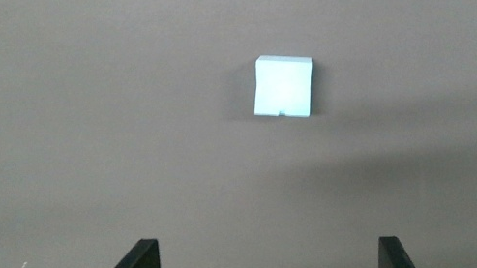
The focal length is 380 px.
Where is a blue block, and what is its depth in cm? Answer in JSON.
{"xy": [283, 86], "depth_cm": 39.7}
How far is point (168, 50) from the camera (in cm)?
45.4
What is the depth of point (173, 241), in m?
0.51
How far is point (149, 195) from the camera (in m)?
0.50
